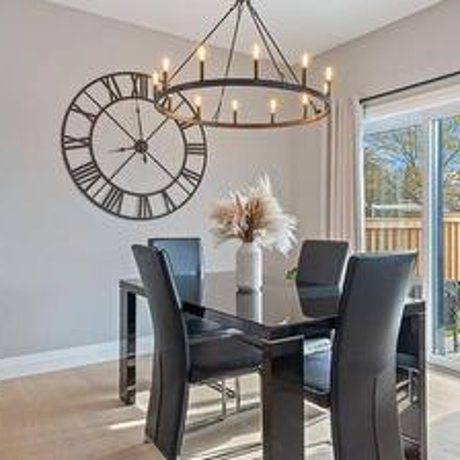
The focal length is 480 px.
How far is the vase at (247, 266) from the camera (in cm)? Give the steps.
Edges: (250, 242), (250, 290)
True span ≈ 24.3 cm
Span in pixels = 290 - 242 = 48 px
Distance from the camera = focal length * true span / span in pixels = 480 * 24.3 / 48 = 243.0 cm
